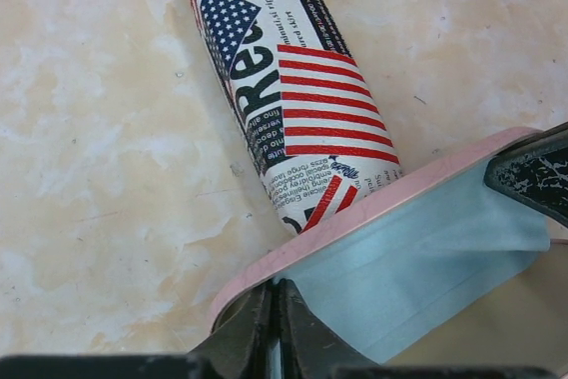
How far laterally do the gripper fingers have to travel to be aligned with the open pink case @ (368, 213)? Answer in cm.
Right: 3.4 cm.
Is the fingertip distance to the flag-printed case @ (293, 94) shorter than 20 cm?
Yes.
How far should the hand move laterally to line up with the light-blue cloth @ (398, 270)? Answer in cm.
Right: 5.3 cm.
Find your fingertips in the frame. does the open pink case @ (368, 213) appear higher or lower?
Higher.
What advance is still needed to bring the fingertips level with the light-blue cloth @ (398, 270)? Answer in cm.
~1.8 cm.
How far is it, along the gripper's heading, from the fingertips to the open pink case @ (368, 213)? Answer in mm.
~18 mm.
